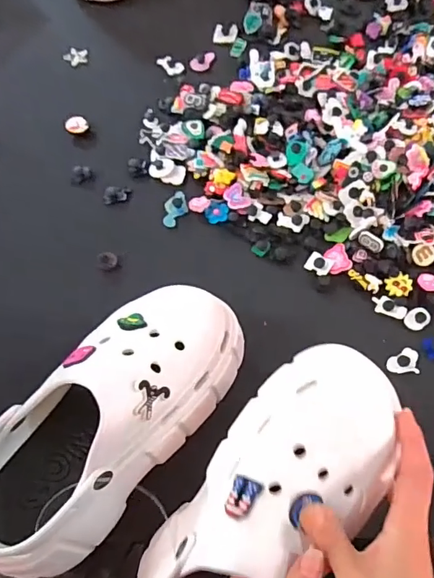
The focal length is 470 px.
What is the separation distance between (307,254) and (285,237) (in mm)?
32

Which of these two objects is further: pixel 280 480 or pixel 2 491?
pixel 2 491

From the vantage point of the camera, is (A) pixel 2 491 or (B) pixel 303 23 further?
(B) pixel 303 23

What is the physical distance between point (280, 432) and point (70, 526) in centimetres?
16.7

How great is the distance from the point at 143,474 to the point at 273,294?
0.706ft

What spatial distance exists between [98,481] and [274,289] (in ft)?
0.819

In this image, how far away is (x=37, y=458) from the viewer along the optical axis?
370mm

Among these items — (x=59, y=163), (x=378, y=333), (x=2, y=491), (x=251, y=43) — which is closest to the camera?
(x=2, y=491)

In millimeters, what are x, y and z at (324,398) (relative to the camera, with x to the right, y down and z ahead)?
(69, 70, 282)

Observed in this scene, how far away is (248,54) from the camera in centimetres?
66.7

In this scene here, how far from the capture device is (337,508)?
0.278 meters

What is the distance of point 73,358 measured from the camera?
0.367 metres

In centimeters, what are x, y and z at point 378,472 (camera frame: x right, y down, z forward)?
(10.7, 12.2, 28.0)

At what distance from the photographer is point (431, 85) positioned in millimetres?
582

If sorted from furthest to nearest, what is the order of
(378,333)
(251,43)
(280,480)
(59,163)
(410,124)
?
(251,43) > (59,163) > (410,124) > (378,333) > (280,480)

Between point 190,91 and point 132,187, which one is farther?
point 190,91

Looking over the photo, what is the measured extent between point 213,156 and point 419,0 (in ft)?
1.272

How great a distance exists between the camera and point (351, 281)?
472 mm

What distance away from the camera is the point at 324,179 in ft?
1.763

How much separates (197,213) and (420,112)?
0.906ft

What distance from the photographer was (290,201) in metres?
0.536

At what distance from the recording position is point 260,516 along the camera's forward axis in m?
0.264

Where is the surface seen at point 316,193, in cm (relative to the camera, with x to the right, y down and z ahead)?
(11.4, -9.6, 53.3)
